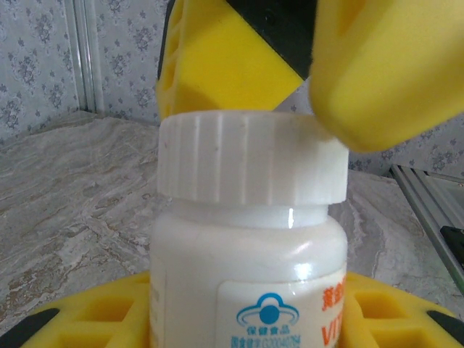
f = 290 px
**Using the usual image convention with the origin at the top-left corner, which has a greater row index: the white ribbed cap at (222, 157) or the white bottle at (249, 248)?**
The white bottle

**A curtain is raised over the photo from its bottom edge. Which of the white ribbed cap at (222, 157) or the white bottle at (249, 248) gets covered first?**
The white bottle

